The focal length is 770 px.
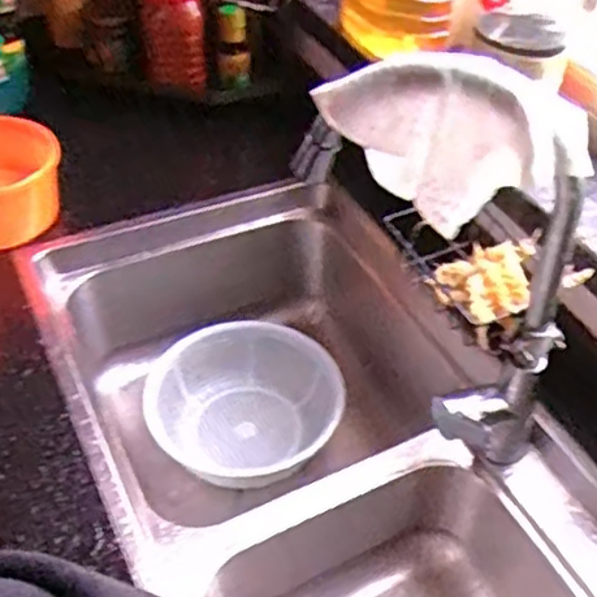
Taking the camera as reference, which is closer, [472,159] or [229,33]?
[472,159]

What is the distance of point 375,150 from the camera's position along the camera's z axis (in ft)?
1.927

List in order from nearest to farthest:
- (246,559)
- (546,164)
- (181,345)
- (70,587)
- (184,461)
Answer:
1. (70,587)
2. (546,164)
3. (246,559)
4. (184,461)
5. (181,345)

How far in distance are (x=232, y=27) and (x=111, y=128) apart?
23.2 centimetres

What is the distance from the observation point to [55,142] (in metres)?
0.968

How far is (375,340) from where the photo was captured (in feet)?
4.015

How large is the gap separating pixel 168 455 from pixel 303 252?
32.9 cm

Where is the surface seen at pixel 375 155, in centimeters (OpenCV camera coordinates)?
(6.0, -11.1, 59.5)

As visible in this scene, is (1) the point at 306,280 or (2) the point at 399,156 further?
(1) the point at 306,280

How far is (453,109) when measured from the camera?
1.786ft

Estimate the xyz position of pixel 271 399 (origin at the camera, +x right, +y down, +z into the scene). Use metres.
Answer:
(-0.037, 0.140, 1.078)

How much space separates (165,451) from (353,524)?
0.273m

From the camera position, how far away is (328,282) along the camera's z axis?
1.143 metres

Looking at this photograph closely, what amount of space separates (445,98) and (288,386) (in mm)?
615

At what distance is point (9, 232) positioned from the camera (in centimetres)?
94.1

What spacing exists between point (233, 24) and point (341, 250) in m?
0.360

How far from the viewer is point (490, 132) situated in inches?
21.81

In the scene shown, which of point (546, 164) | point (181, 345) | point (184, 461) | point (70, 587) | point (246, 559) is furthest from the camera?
point (181, 345)

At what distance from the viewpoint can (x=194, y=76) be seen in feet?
3.895

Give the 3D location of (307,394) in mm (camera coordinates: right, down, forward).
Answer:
(13, 134, 1081)

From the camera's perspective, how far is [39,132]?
98.3 centimetres

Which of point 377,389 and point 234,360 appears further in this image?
point 377,389

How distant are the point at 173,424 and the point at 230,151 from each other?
0.454m
